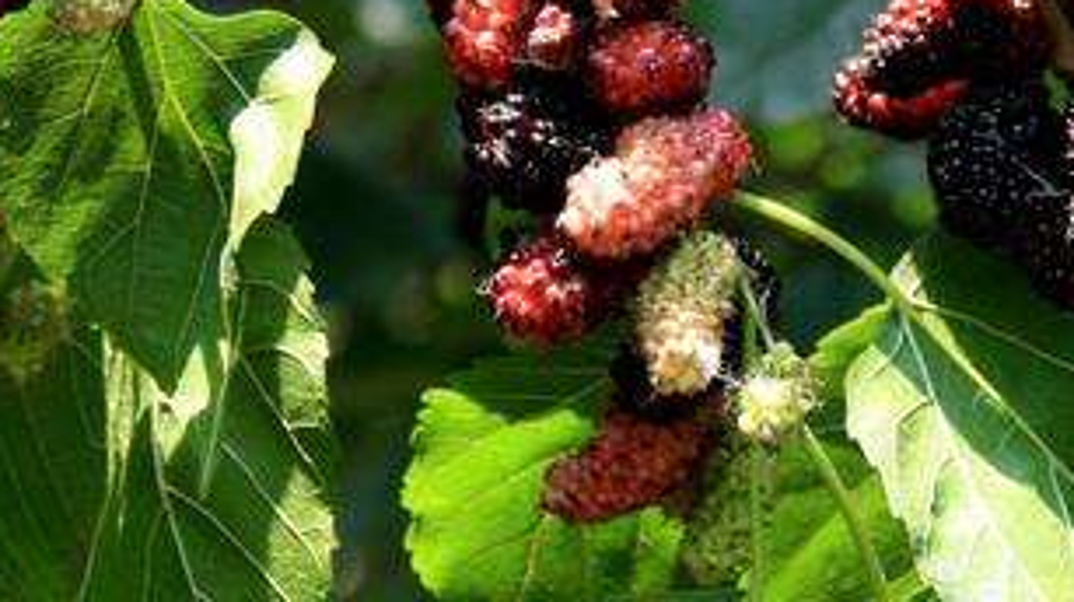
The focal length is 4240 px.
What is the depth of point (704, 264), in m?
0.392
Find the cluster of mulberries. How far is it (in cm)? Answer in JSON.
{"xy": [603, 166], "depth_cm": 39.1}
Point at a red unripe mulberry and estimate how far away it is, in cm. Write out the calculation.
Location: (652, 183)
Opposite edges: (568, 236), (743, 131)
Apparent size = √((743 - 568)² + (236 - 131)²) = 204 px
True size ≈ 1.9 cm
Depth = focal length · true size / apparent size = 4240 · 1.9 / 204 = 39.5 cm
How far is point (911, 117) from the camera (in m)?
0.420
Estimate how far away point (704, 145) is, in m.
0.392
